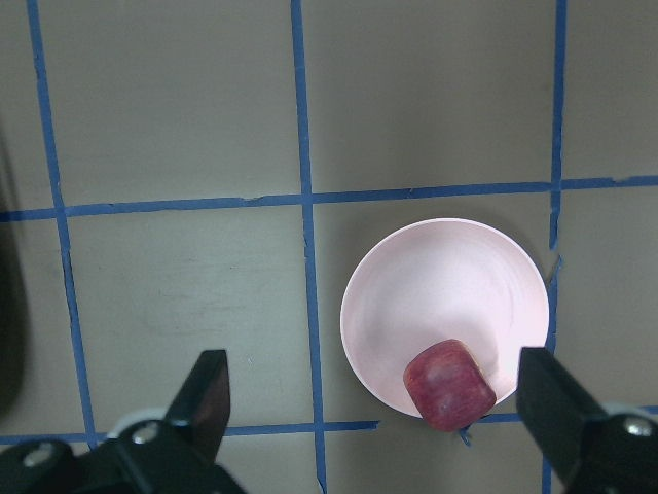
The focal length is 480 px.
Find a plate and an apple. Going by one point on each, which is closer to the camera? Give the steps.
Plate: pixel (442, 288), depth ≈ 47.4 cm
Apple: pixel (448, 384), depth ≈ 42.0 cm
Compare the depths: 42.0 < 47.4
Answer: apple
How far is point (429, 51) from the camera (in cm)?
44.2
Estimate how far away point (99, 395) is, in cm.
49.4
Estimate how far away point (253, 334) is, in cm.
48.5
